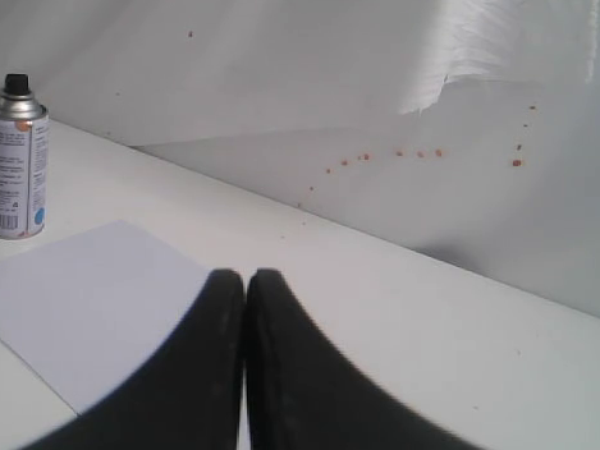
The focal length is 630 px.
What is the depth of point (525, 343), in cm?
60.7
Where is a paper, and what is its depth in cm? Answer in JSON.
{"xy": [85, 306], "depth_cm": 55.0}
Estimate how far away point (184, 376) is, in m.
0.078
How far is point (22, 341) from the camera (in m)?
0.497
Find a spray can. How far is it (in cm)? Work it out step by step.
Position in the image: (15, 120)
Endpoints: (14, 238), (16, 74)
Span in the image = sqrt((16 - 14)**2 + (238 - 74)**2) = 164 px
Physical span ~ 16.4 cm
Distance from the camera = focal length * physical span / span in the image = 630 * 16.4 / 164 = 63.0 cm
